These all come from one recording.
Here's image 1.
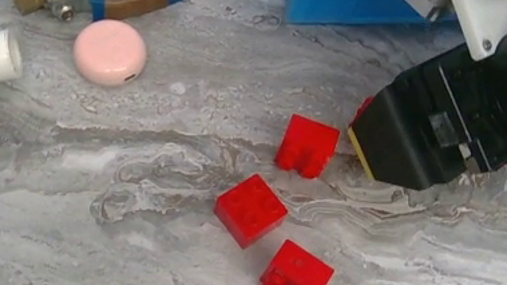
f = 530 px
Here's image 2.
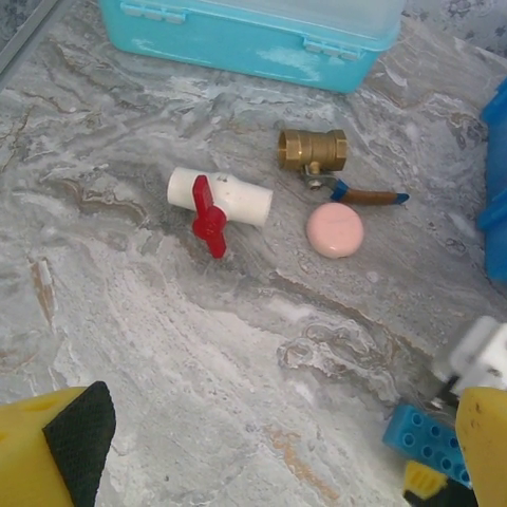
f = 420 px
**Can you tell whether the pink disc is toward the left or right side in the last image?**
Right

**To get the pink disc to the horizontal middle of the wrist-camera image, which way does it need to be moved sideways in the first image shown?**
Right

